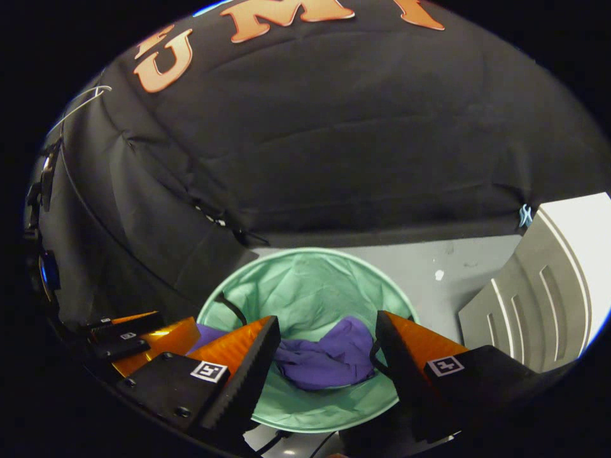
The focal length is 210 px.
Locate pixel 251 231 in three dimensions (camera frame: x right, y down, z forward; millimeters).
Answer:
(-313, 18, 1150)

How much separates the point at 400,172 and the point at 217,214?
3.011 ft

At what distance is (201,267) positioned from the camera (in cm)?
88.5

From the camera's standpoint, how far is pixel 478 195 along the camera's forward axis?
66.5 centimetres

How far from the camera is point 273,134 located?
633 mm

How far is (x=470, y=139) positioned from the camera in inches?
19.03

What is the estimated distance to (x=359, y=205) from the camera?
85.7cm

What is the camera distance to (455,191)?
68.8cm

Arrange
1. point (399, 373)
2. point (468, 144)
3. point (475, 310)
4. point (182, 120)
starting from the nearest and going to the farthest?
point (399, 373)
point (475, 310)
point (468, 144)
point (182, 120)

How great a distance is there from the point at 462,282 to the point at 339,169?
787 millimetres

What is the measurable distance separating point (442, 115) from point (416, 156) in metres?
0.212

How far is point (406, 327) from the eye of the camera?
11.3cm

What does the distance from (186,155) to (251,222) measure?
529 mm

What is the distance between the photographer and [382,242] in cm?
101.9

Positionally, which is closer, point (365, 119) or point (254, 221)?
point (365, 119)

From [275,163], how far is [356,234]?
57.7 cm

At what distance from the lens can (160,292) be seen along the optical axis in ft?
2.318

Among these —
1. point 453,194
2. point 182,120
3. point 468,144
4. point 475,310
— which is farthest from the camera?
point 453,194

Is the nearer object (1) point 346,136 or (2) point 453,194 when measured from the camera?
(1) point 346,136

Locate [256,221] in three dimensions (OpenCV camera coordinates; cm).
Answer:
(-25.9, -4.5, 105.7)

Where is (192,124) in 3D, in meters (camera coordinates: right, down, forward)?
(-0.448, -0.459, 0.598)

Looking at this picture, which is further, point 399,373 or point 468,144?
point 468,144

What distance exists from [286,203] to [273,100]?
517 mm
